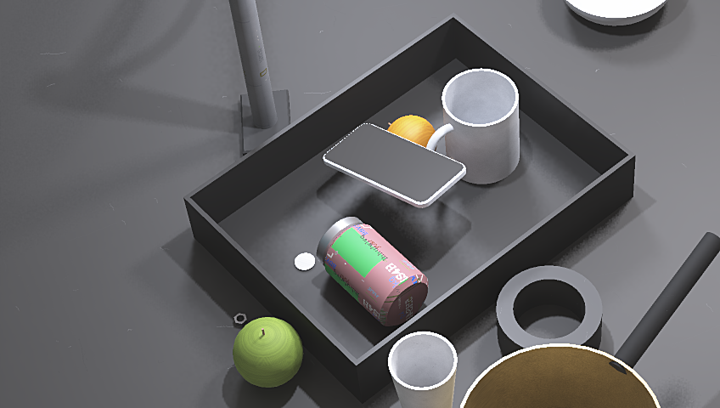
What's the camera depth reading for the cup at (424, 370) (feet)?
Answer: 6.1 feet.
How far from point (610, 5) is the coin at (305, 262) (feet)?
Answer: 1.7 feet.
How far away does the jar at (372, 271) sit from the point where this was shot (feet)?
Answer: 6.3 feet.
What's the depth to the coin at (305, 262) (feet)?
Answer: 6.6 feet.
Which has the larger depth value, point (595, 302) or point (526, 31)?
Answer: Point (526, 31).
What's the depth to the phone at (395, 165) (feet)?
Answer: 6.5 feet.
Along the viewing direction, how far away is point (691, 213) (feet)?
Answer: 6.6 feet.
